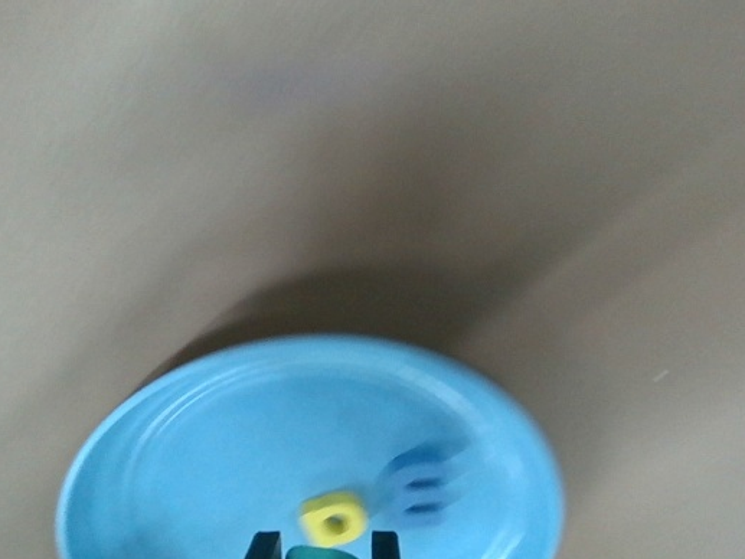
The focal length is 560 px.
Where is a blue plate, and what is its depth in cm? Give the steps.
Position in the image: (208, 460)
Opposite edges: (66, 484), (558, 475)
Apparent size = sqrt((558 - 66)**2 + (484 - 475)**2) = 492 px
Actual size ~ 18.1 cm
Distance from the camera = focal length * actual size / apparent size = 560 * 18.1 / 492 = 20.6 cm
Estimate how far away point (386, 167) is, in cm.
17.7
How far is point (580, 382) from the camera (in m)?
0.22
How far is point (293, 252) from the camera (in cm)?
18.8
